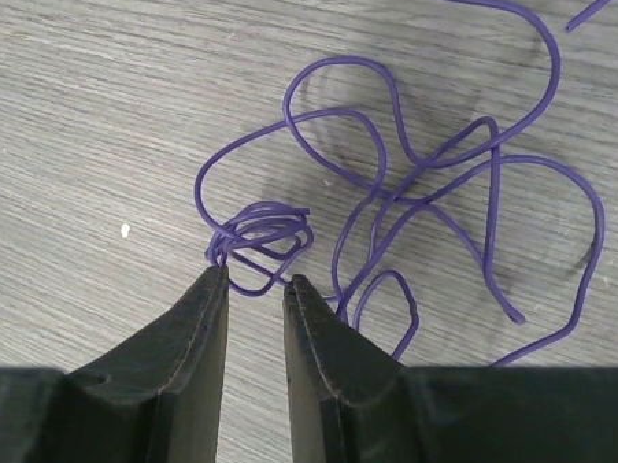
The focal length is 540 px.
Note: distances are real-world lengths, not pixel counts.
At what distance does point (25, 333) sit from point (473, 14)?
222 millimetres

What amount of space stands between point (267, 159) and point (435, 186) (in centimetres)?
5.1

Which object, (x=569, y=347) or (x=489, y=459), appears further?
(x=569, y=347)

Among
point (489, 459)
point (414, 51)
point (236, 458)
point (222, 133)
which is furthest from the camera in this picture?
point (236, 458)

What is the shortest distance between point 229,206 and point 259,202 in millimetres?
12

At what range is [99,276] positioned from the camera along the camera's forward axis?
209 mm

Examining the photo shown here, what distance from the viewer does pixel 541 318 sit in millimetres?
159

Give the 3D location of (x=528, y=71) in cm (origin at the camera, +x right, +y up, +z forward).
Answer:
(5.5, 4.0, 13.9)

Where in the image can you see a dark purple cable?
(269, 215)

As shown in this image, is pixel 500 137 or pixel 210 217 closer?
pixel 500 137

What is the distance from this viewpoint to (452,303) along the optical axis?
166 millimetres

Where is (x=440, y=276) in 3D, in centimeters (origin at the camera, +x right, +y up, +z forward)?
(3.9, -1.3, 16.4)

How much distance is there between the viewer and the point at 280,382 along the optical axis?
0.20 m

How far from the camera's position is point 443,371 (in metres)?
0.04

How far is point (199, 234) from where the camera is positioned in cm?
18.7

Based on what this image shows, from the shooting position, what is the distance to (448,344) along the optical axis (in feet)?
0.56

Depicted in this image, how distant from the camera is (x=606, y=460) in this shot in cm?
3.3

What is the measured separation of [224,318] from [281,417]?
0.267 ft
